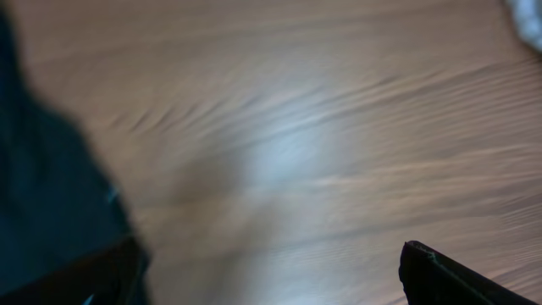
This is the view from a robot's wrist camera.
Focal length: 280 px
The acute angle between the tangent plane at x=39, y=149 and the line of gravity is 72 deg.
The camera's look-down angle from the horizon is 83 deg.
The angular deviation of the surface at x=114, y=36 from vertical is 90 deg.
